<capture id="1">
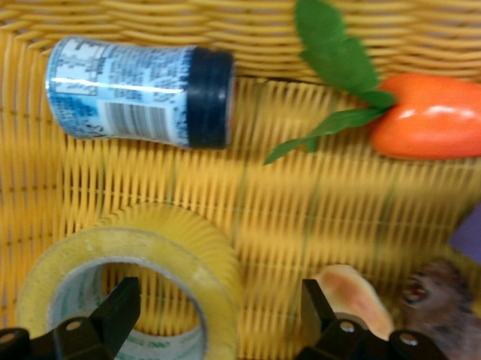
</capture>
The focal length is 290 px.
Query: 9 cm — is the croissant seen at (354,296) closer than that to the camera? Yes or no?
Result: no
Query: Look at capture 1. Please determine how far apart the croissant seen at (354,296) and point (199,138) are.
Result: I get 11.9 cm.
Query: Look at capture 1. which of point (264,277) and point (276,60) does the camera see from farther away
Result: It would be point (264,277).
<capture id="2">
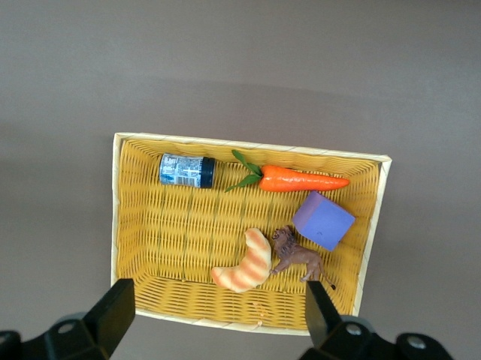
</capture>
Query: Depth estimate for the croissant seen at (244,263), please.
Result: Looks like 47.5 cm.
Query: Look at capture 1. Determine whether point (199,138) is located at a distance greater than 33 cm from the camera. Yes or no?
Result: no
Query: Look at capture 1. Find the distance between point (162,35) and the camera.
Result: It's roughly 13.5 cm from the lens.
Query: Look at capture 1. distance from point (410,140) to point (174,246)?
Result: 12.0 cm or so.
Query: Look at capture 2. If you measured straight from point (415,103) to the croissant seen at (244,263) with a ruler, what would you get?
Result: My estimate is 36.8 cm.
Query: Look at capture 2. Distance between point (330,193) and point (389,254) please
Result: Straight line: 14.9 cm.
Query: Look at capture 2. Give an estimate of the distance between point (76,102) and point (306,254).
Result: Just about 44.1 cm.
